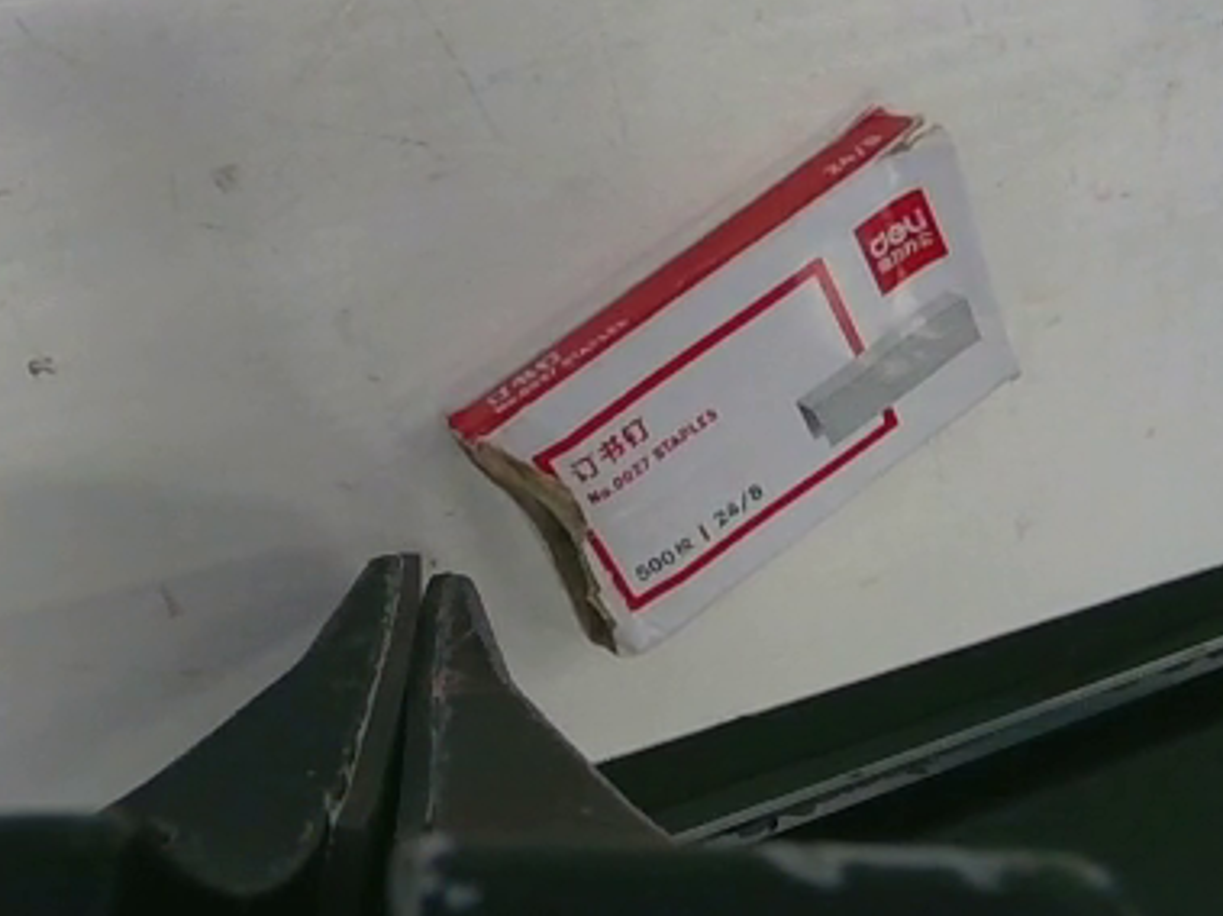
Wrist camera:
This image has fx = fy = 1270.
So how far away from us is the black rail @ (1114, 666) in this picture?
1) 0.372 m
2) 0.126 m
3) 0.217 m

3) 0.217 m

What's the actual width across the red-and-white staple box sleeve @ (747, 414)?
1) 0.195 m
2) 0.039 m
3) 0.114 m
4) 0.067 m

2) 0.039 m

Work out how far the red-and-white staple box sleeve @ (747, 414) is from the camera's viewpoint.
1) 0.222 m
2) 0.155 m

2) 0.155 m

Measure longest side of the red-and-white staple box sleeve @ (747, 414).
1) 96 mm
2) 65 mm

2) 65 mm

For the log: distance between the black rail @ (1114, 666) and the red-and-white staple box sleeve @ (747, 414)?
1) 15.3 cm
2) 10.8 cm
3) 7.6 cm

2) 10.8 cm

